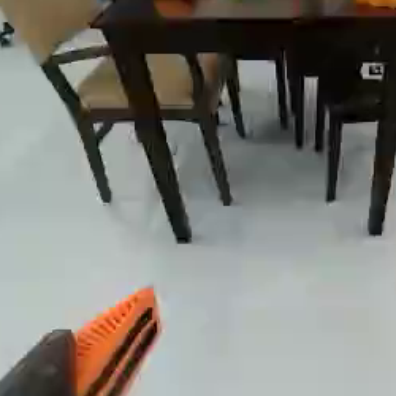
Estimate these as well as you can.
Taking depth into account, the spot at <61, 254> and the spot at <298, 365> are 88.4 centimeters apart.
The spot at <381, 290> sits 102.7 centimeters from the camera.
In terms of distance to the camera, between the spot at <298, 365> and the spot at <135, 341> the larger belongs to the spot at <298, 365>.
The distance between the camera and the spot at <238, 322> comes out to 105.9 centimeters.
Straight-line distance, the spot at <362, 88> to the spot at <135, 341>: 122.2 centimeters.
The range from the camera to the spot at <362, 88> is 117.1 centimeters.
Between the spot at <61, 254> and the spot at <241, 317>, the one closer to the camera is the spot at <241, 317>.
